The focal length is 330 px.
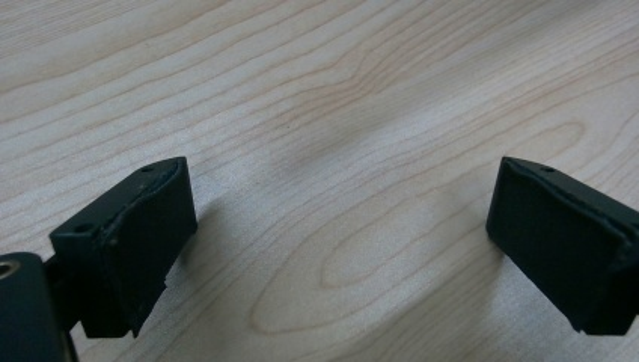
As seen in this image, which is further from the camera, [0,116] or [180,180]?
[0,116]

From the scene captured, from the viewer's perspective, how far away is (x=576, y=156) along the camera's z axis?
123mm

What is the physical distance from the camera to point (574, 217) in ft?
0.221

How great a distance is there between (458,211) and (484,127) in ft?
0.120

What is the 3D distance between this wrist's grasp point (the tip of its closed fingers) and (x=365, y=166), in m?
0.017

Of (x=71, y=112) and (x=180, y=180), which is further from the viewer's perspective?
(x=71, y=112)

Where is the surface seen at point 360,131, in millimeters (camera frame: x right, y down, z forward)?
(16, -19, 124)

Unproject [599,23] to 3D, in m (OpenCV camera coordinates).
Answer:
(0.123, -0.070, 0.143)

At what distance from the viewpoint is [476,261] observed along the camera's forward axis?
0.109m

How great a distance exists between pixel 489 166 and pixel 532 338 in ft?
0.191

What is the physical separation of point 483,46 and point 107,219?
0.149 m

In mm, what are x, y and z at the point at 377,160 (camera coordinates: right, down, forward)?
(21, -8, 120)

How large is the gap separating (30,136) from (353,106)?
0.390ft

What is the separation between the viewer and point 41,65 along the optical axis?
128 millimetres

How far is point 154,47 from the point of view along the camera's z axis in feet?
0.434

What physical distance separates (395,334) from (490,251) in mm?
41

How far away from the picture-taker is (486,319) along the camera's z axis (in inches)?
4.08

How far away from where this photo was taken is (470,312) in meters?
0.104

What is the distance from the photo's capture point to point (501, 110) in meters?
0.129

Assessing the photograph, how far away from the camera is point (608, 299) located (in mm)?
63

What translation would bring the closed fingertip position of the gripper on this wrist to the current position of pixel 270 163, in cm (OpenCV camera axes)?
(-2.3, -0.2, 1.2)

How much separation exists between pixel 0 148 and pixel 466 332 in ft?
0.560

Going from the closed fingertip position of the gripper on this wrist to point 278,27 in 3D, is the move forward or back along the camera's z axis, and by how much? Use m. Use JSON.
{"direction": "forward", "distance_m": 0.028}

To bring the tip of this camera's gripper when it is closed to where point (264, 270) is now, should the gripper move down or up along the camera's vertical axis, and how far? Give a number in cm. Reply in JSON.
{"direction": "down", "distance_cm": 3.4}
